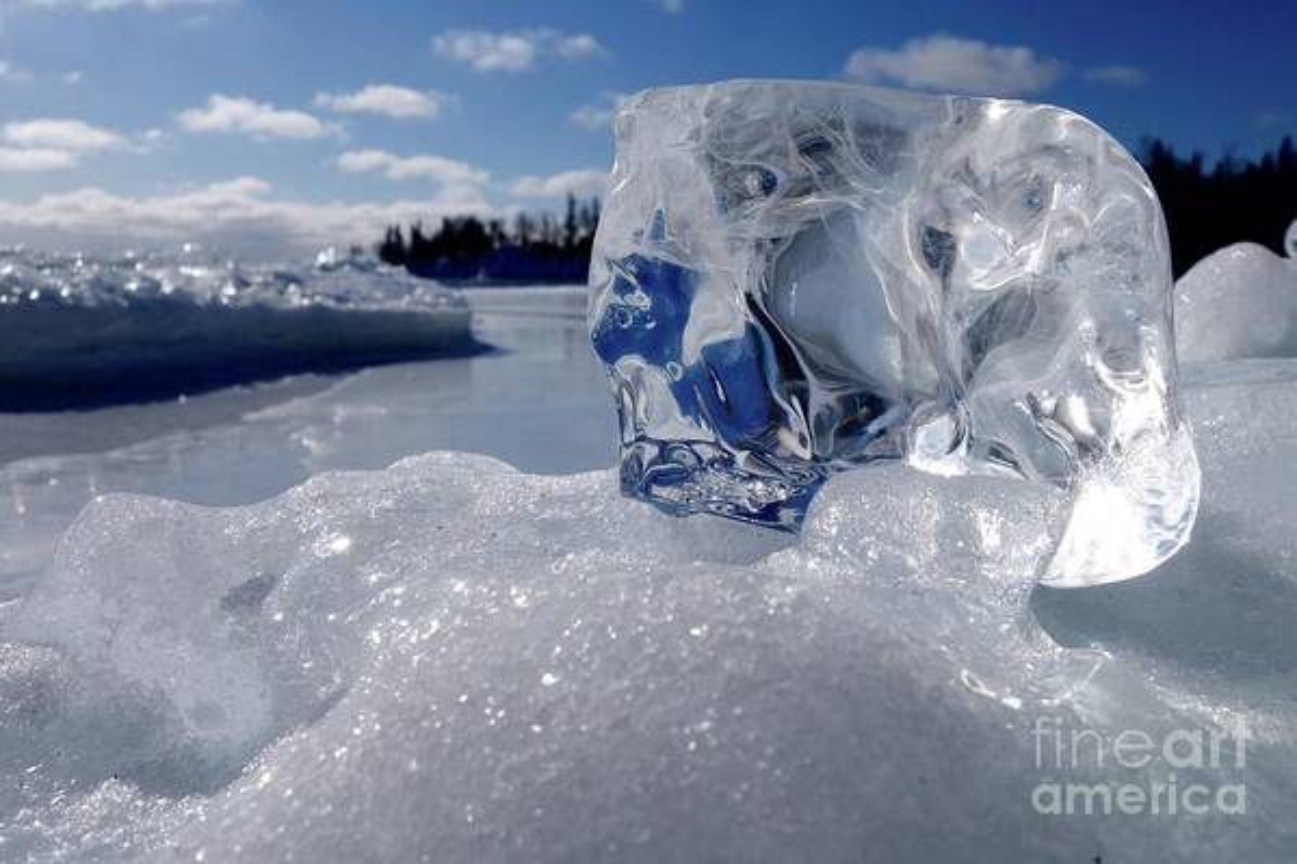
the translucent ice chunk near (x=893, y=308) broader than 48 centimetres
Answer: No
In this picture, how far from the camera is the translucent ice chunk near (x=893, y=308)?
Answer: Maybe 50.0 centimetres.
